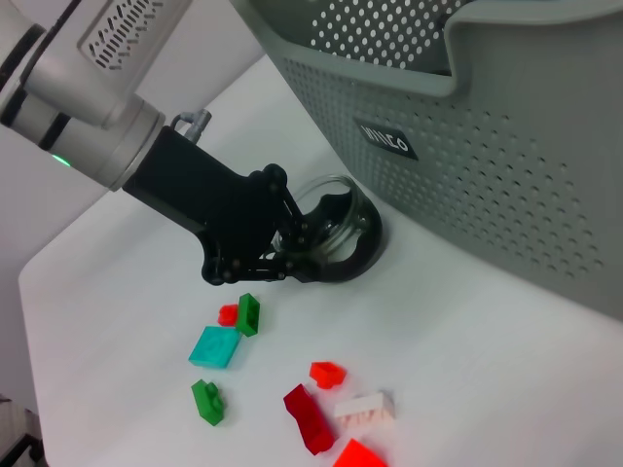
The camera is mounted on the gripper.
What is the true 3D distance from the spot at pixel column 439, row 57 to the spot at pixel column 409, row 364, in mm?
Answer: 299 mm
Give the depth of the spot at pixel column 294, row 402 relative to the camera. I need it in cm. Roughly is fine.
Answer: 36 cm
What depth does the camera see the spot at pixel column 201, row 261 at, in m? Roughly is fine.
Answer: 0.55 m
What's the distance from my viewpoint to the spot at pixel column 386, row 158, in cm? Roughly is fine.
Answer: 36 cm
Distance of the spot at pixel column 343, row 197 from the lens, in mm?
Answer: 423 mm
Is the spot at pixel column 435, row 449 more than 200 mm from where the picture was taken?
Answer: yes
